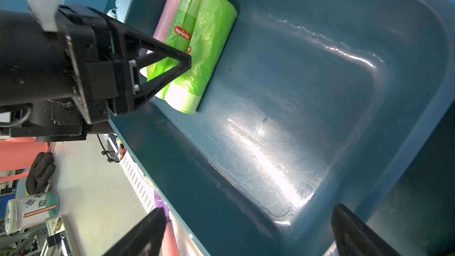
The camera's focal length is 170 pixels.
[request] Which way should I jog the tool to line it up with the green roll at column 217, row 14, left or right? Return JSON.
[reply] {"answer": "left"}
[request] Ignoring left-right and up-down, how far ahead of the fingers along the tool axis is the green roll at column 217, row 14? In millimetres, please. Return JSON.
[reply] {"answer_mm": 181}
